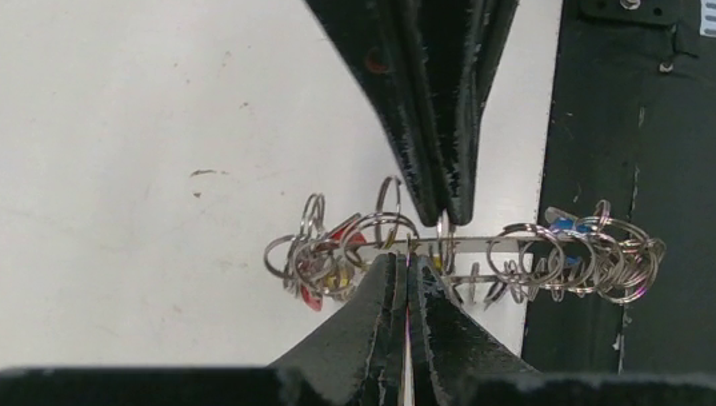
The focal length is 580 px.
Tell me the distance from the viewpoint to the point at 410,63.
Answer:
roughly 123 millimetres
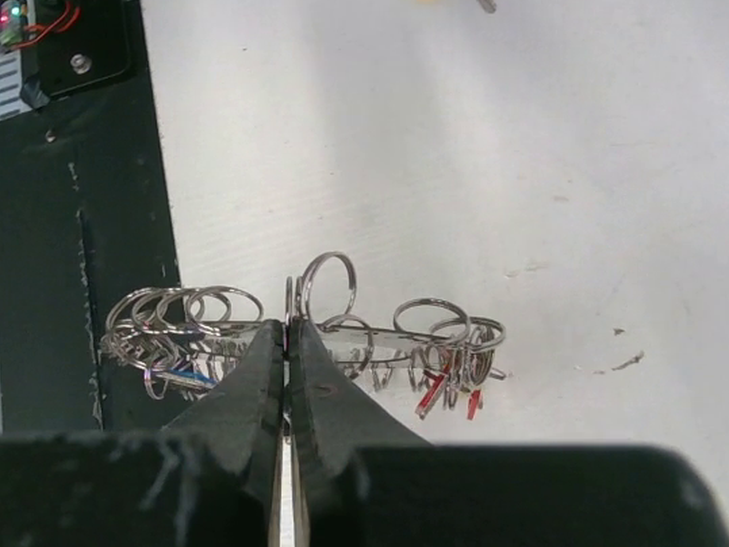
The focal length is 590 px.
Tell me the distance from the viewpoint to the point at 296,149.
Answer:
roughly 362 millimetres
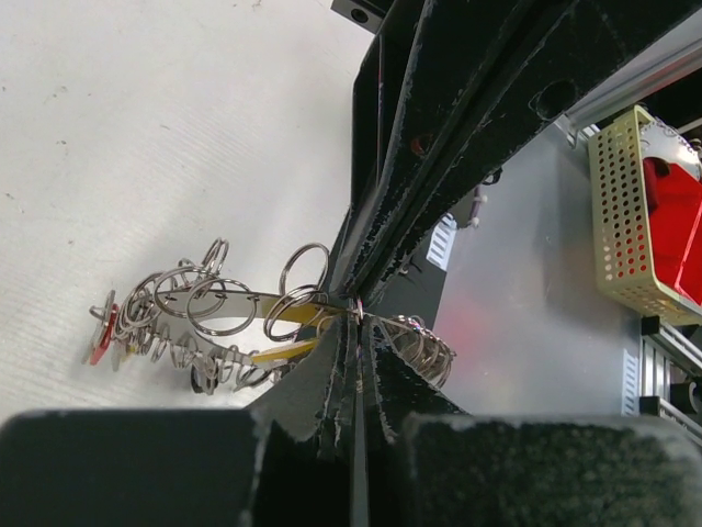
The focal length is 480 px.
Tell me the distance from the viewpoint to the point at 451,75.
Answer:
roughly 111 millimetres
